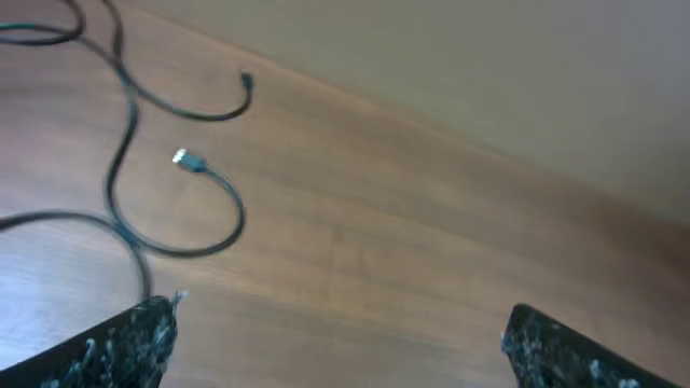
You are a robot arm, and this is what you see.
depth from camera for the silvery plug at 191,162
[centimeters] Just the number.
36.1

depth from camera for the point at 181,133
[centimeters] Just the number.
39.0

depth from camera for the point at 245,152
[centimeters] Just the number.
41.0

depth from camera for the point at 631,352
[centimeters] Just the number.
44.7

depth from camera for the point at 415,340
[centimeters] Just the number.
34.0

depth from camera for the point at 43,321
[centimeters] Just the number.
23.9

